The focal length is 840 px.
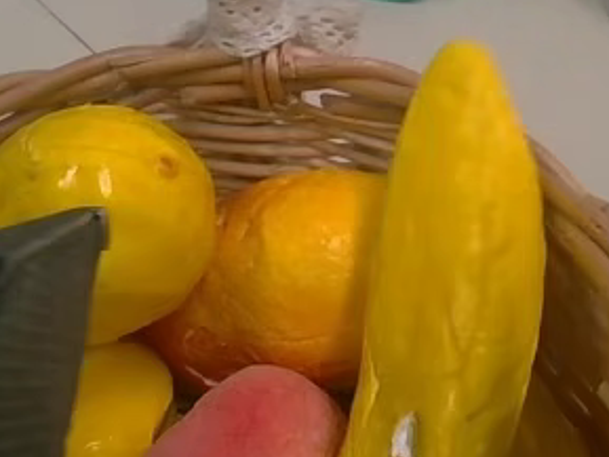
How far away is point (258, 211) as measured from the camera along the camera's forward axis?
0.20 metres

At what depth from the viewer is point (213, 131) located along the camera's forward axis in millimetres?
225

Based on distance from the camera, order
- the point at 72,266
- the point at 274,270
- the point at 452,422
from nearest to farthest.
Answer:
the point at 72,266
the point at 452,422
the point at 274,270

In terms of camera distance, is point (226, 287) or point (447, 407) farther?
point (226, 287)

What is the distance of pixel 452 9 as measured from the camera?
0.42m

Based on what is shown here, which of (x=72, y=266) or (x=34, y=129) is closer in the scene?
(x=72, y=266)

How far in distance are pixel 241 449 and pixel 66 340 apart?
0.290 ft

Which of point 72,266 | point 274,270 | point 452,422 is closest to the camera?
point 72,266

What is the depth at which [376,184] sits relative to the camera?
20.5cm

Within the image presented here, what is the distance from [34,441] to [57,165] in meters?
0.10

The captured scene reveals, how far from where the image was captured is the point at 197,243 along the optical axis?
187 millimetres

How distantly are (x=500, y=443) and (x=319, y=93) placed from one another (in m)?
0.11

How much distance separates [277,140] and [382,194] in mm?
40

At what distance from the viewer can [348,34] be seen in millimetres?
226

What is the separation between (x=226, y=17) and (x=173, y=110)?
0.03 metres

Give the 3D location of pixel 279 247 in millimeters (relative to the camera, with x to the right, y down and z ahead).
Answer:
(-6, 4, 192)

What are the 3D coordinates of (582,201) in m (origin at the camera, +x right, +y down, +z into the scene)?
(0.066, -0.007, 0.196)

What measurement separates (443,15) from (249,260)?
0.880ft

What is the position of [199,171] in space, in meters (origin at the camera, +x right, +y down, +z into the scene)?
(-0.024, -0.013, 0.190)

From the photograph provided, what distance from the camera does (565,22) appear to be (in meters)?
0.41

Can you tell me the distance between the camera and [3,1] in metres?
0.46

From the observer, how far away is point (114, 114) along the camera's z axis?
7.28 inches

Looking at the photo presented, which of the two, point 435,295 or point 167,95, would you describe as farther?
point 167,95
